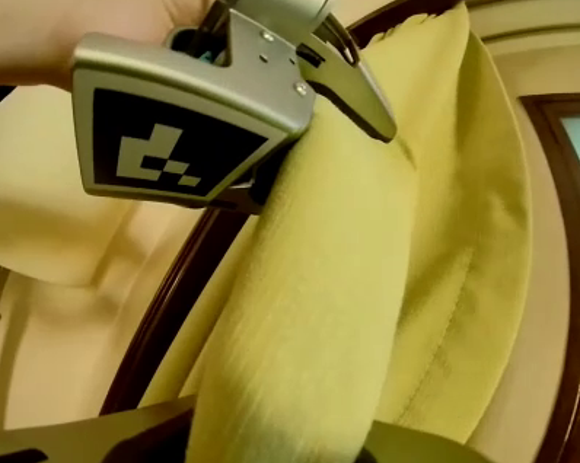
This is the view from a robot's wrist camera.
- Camera-wise, point (x=114, y=393) or point (x=72, y=262), which is closer?
- Point (x=114, y=393).
- how far between point (x=198, y=248) and point (x=162, y=316)
Report lengths in centimeters. No need to be exact. Don't use digits.
- Eight centimetres.
- Checking: how far is point (x=204, y=248) from point (x=114, y=393), in centimeters? No need to be exact. Don't use digits.
- Nineteen centimetres.
- Measure the straight-line distance from point (x=75, y=175) to point (x=72, y=262). Report lengths in centimeters. No need to be exact. Don't use digits.
- Seventeen centimetres.
- Depth to point (x=162, y=316), please. Report lengths in centimeters. No need to be exact. Don't use digits.
- Eighteen centimetres.
- For this image, determine the depth of point (x=198, y=248). Report lengths in centimeters. No need to be exact. Don't use digits.
- Twenty-one centimetres.
- What depth does the camera see point (x=204, y=248) at, in centimeters? No need to be exact. Don't use digits.
- Twenty-one centimetres.
